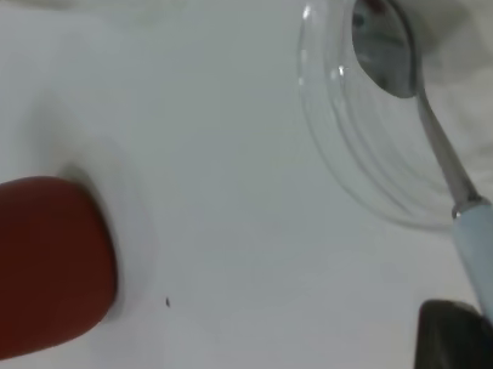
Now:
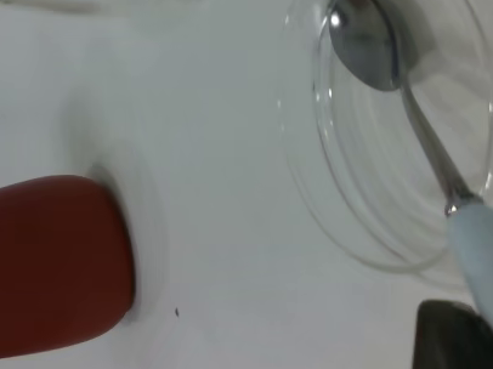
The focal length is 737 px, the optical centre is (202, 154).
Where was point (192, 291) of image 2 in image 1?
[184, 282]
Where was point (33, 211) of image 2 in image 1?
[13, 214]
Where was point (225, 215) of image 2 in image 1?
[221, 202]
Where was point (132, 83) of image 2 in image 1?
[111, 80]
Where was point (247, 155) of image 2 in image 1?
[244, 142]
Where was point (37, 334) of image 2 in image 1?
[24, 337]
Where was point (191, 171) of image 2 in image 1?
[181, 163]
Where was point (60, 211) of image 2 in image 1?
[40, 212]
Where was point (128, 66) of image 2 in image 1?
[106, 63]
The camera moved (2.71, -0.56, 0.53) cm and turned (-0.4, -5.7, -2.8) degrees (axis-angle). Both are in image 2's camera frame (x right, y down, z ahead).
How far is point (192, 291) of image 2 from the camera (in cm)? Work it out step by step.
Match in image 1: (184, 282)
Lens distortion: small
Corrected for the turn = (184, 282) rotated by (0.4, 5.7, 2.8) degrees = (251, 278)
Disparity in x = 251 − 192 = 59 px
Pixels from centre = 251 − 202 = 49 px
Depth = (focal length × move right − pixels from centre × move ahead) / disparity = (737 × 2.71 − 49 × 0.53) / 59 = (1997.27 − 25.97) / 59 = 1971.3 / 59 = 33.4 cm
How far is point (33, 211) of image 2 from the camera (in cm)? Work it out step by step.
Match in image 1: (13, 214)
Lens distortion: small
Corrected for the turn = (13, 214) rotated by (0.4, 5.7, 2.8) degrees = (87, 200)
Disparity in x = 87 − 33 = 54 px
Pixels from centre = 87 − 202 = -115 px
Depth = (focal length × move right − pixels from centre × move ahead) / disparity = (737 × 2.71 − (-115) × 0.53) / 54 = (1997.27 − (-60.95)) / 54 = 2058.22 / 54 = 38.1 cm
